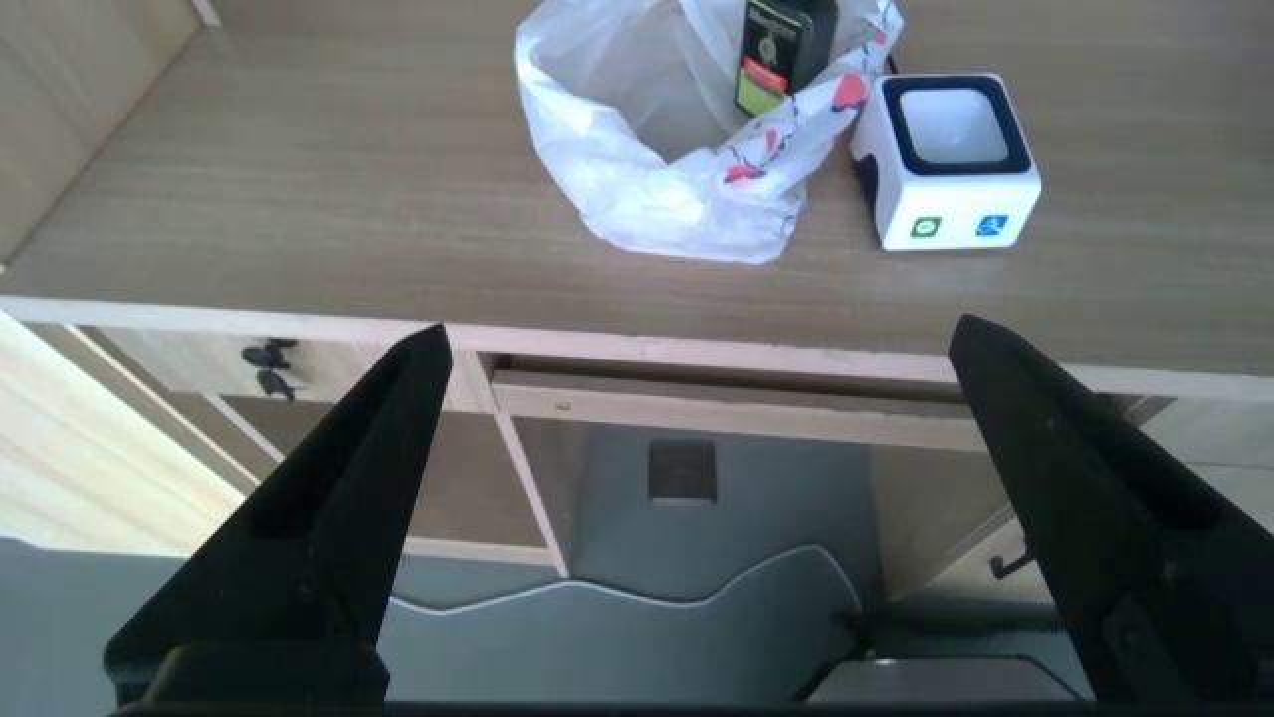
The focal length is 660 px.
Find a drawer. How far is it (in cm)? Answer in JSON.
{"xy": [192, 361], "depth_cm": 50.0}
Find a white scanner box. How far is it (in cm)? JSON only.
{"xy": [944, 162], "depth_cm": 41.4}
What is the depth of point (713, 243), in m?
0.420
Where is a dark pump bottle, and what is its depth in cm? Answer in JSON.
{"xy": [777, 58], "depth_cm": 46.3}
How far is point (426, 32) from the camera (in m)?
0.589
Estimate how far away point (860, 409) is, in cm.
49.9
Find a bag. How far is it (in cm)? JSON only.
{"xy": [679, 172], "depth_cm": 37.8}
